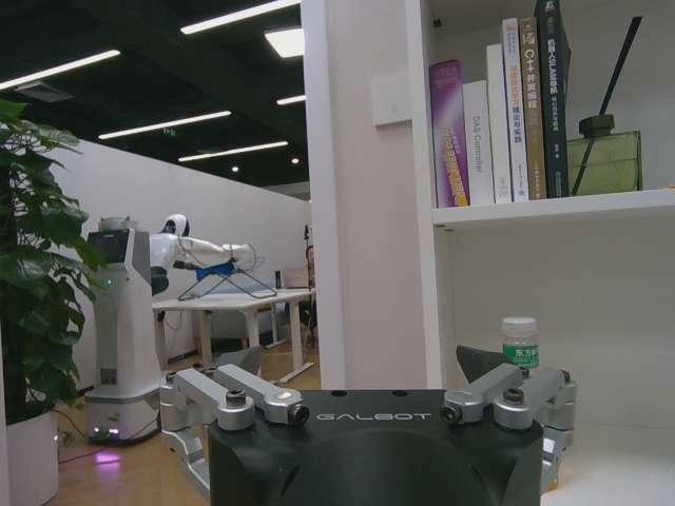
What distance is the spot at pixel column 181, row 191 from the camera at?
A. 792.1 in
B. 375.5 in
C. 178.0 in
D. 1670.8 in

C

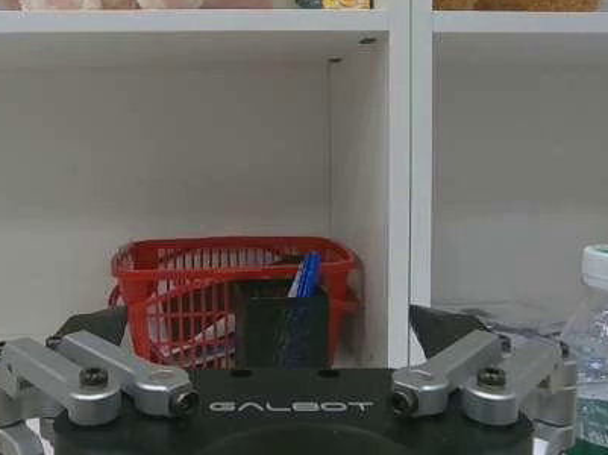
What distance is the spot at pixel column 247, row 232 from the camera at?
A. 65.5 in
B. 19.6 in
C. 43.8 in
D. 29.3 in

D

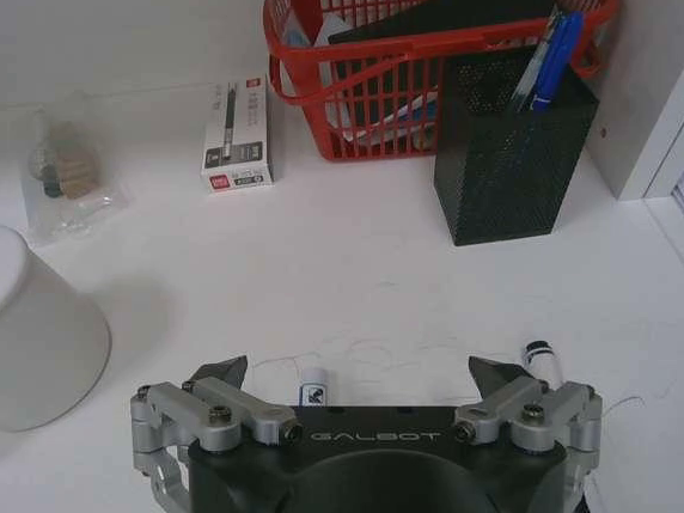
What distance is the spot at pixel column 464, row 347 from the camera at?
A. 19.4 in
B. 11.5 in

B

